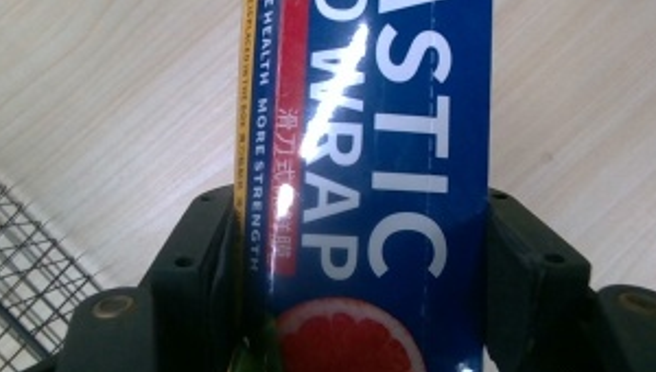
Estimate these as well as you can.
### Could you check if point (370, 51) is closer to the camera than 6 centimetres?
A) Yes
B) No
B

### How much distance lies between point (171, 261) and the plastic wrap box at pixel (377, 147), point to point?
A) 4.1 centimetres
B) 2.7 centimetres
A

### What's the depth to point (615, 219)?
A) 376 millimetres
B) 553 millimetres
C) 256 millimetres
C

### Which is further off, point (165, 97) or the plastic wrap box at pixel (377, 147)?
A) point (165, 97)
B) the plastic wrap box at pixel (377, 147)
A

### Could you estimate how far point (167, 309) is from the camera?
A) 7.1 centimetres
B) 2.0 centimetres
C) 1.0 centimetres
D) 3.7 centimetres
A

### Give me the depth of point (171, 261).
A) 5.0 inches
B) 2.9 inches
B

